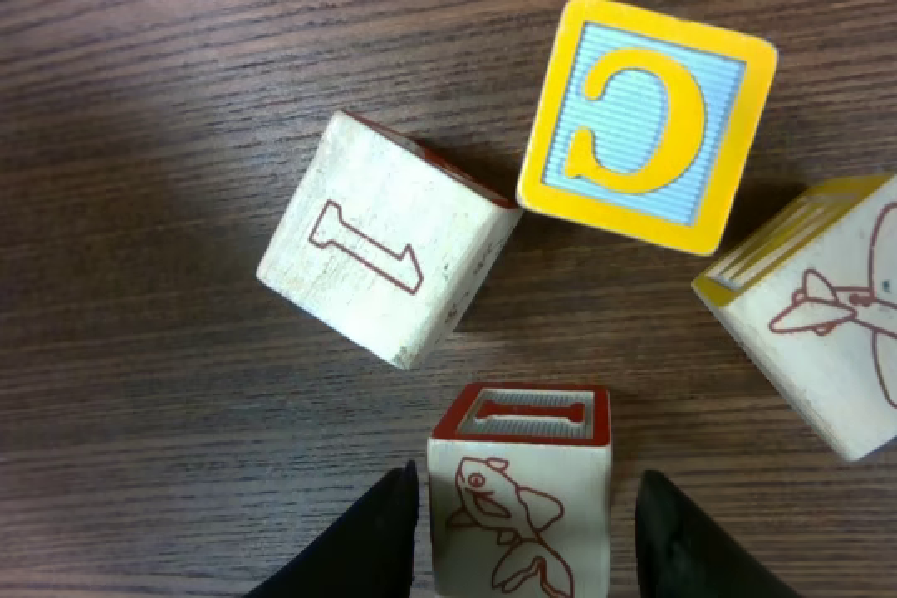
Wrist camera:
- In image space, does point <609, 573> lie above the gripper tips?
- No.
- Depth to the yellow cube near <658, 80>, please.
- The depth is 7.3 cm.
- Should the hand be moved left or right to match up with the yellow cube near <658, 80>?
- Right, that's it.
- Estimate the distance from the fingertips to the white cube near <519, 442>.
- approx 1.6 cm
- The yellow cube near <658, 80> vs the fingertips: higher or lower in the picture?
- The yellow cube near <658, 80> is higher in the picture.
